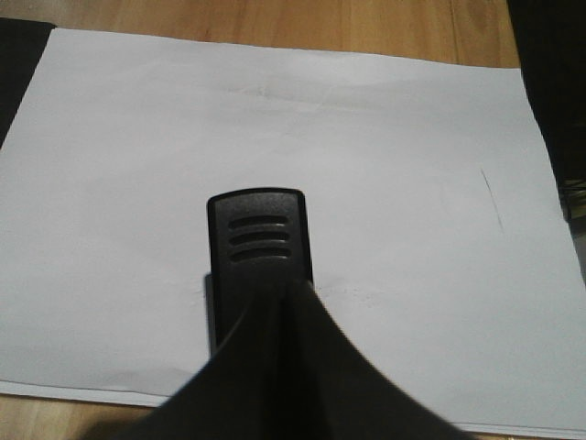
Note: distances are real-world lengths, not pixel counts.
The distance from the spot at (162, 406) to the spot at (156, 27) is 26.9cm.
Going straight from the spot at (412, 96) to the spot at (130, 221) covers 17.4cm.
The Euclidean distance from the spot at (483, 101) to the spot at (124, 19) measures 22.7cm.
